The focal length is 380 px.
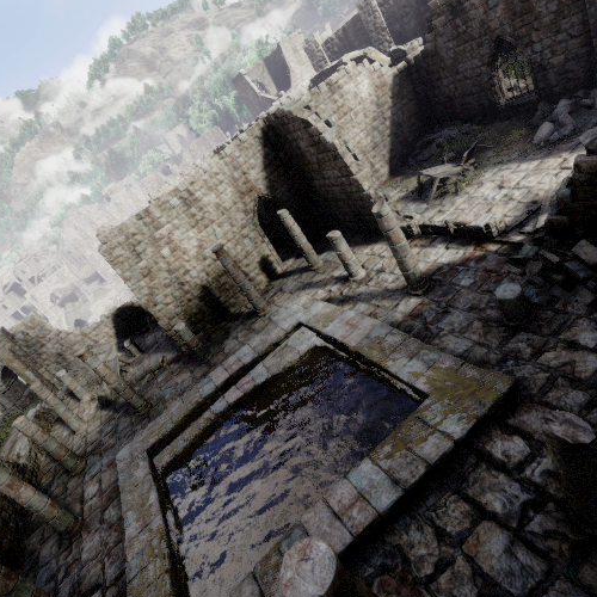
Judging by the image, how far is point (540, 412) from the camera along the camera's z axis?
7.99 metres

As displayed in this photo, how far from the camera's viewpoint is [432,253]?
1448cm

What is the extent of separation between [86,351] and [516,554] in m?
14.7

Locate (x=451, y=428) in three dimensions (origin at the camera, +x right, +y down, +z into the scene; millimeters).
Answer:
(3173, 2706, 8238)

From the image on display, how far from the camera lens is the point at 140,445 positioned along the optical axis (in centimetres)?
1406

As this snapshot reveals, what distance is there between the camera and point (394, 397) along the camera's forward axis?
10.5 metres

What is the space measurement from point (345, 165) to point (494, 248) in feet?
22.8

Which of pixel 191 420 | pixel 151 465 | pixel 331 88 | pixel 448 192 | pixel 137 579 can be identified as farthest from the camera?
pixel 331 88

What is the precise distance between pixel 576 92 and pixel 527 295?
12.7 meters

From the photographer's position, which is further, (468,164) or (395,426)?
(468,164)

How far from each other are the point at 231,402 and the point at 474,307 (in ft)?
29.2

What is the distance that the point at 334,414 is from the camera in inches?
435

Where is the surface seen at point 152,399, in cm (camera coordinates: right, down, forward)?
(-679, 466, 1723)

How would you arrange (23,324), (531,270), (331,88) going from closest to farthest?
(531,270) < (331,88) < (23,324)

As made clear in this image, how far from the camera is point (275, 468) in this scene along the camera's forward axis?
34.9ft

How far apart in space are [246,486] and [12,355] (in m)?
21.1

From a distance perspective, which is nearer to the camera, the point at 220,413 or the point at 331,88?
the point at 220,413

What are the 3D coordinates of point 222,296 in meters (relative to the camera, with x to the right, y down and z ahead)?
(-4.08, -0.09, 20.06)

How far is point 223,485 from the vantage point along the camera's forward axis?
37.0ft

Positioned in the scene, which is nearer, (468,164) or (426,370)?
(426,370)

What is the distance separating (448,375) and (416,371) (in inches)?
32.5

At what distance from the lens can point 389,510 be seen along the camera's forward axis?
7.61 meters

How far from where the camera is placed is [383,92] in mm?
22089
